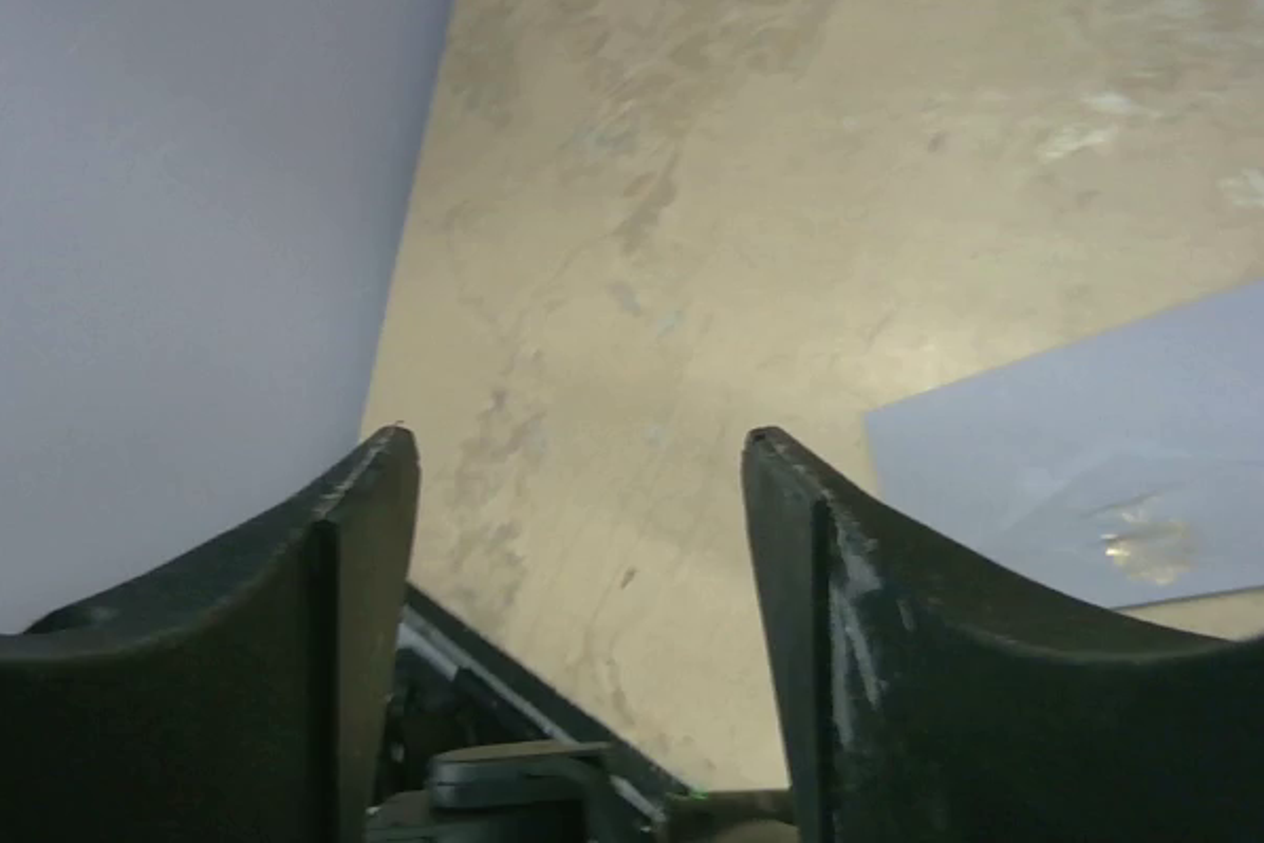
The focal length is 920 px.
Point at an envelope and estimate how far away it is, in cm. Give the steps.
Location: (1216, 451)
Endpoints: (1135, 323), (1224, 590)
Size in the image = √((1224 − 1135)² + (590 − 323)²) = 281 px
Actual size ≈ 10.8 cm
Depth = focal length × actual size ÷ size in the image = 920 × 10.8 ÷ 281 = 35.4 cm
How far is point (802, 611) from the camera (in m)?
0.138
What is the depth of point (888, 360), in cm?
45.9
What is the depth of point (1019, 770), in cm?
7.1
